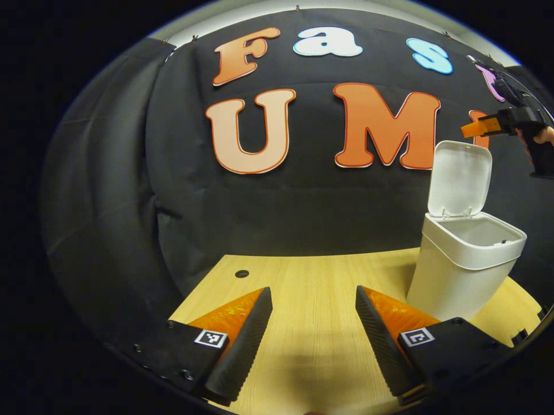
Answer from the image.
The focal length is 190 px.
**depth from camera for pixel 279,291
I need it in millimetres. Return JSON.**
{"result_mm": 504}

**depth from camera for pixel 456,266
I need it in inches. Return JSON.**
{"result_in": 6.8}

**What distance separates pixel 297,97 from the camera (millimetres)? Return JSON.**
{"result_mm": 455}

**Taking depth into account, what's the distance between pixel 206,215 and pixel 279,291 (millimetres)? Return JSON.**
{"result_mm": 396}

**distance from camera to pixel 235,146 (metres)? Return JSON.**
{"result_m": 0.551}

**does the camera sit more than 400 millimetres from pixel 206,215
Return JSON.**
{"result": true}

